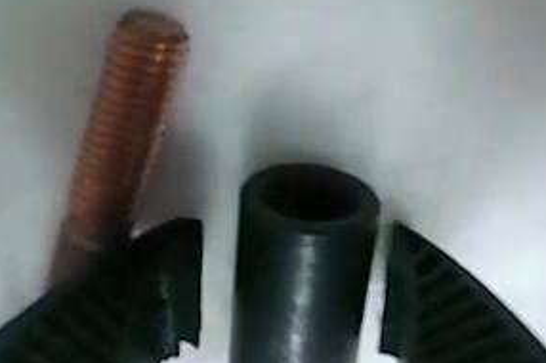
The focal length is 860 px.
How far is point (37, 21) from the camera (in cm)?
11.5
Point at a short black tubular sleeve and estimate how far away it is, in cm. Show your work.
Location: (300, 312)
Opposite edges: (233, 299), (364, 308)
Size in the image = sqrt((364 - 233)^2 + (308 - 299)^2) = 131 px
Actual size: about 1.9 cm
Distance from the camera = focal length * actual size / size in the image = 860 * 1.9 / 131 = 12.5 cm
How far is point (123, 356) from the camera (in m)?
0.102
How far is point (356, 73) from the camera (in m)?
0.118
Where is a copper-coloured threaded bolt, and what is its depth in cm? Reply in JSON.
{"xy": [126, 119], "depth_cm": 11.3}
